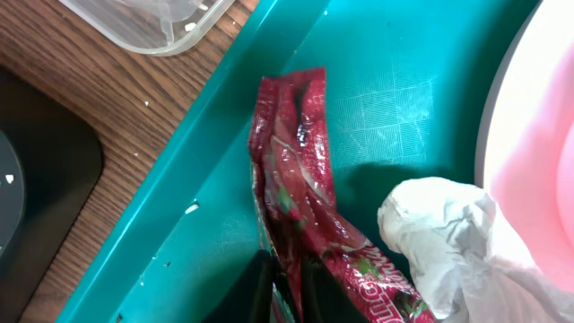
Question: Where is the pink bowl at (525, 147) relative to my fingertips, in my own frame?
A) 0.079 m to the right; 0.035 m up; 0.017 m forward
B) 0.079 m to the right; 0.035 m down; 0.017 m forward
C) 0.079 m to the left; 0.035 m down; 0.017 m forward
D) 0.079 m to the left; 0.035 m up; 0.017 m forward
Answer: A

